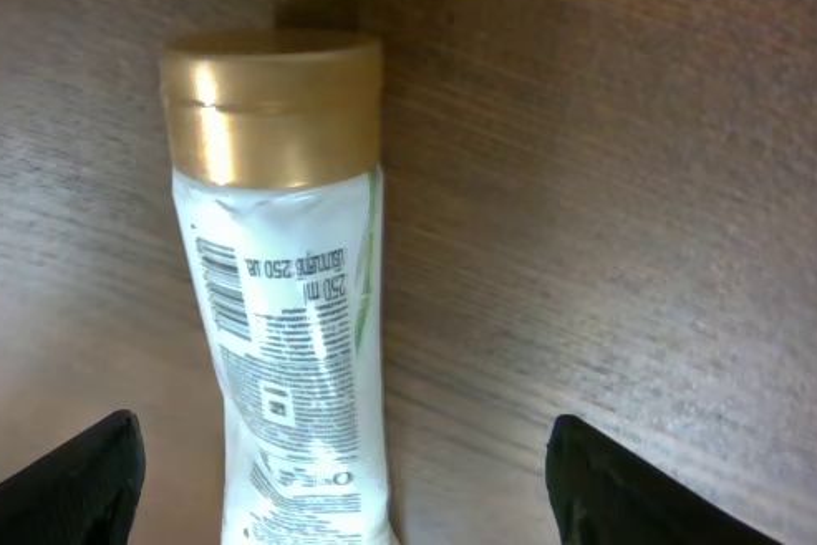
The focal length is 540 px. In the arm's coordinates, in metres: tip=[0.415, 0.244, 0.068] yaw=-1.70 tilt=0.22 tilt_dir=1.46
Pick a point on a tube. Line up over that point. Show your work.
Tube: at (272, 91)
Where the gripper would land: (399, 261)
Offset right in the picture ~ -0.021 m
Offset up in the picture ~ 0.055 m
Picture right, in the arm's axes = (cos(yaw), sin(yaw)) = (cos(-1.70), sin(-1.70)) = (-0.129, -0.992)
Picture up, in the arm's axes = (-sin(yaw), cos(yaw)) = (0.992, -0.129)
Move = offset right * picture right + offset up * picture up = -0.021 * (-0.129, -0.992) + 0.055 * (0.992, -0.129) = (0.057, 0.014) m
New position = tip + move = (0.415, 0.244) + (0.057, 0.014) = (0.472, 0.258) m
Length of the move = sqrt(0.057**2 + 0.014**2) = 0.059 m
Lined up already (within 0.02 m)? 0.059 >= 0.02, so no
